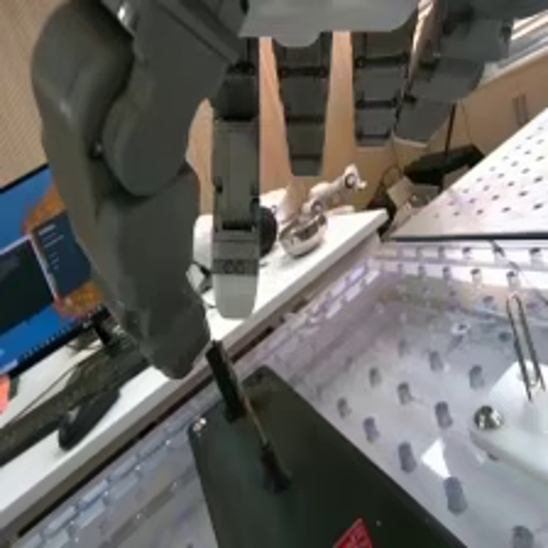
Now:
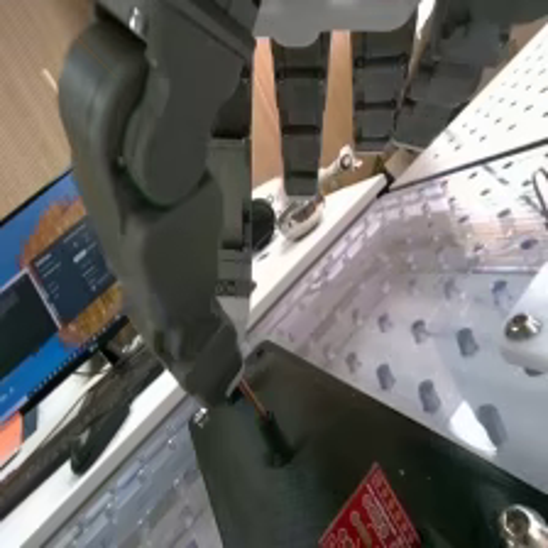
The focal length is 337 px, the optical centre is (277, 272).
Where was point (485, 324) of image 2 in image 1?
[460, 402]
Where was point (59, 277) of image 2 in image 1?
[61, 249]
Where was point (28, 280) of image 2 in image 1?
[30, 247]
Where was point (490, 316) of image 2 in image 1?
[465, 397]
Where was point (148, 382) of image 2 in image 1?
[139, 370]
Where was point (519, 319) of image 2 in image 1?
[486, 410]
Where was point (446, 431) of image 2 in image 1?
[418, 495]
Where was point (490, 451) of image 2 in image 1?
[451, 518]
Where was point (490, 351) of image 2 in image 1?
[461, 429]
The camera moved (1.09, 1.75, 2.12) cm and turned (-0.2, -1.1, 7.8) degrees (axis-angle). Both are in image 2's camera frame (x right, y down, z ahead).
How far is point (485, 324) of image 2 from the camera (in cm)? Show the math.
Match in image 1: (460, 402)
Lens distortion: small, but non-square pixels can throw off triangulation
Depth ~ 13.3 cm
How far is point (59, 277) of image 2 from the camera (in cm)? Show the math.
Match in image 1: (61, 249)
Lens distortion: small
Corrected for the turn = (61, 249) rotated by (0.2, 1.1, -7.8) degrees = (69, 277)
Disparity in x = 69 - 59 = 10 px
Pixels from centre = 69 - 277 = -208 px
Depth = (focal length * move right - pixels from centre * move ahead) / disparity = (337 * 1.09 - (-208) * 2.12) / 10 = (367.33 - (-440.96)) / 10 = 808.29 / 10 = 80.8 cm
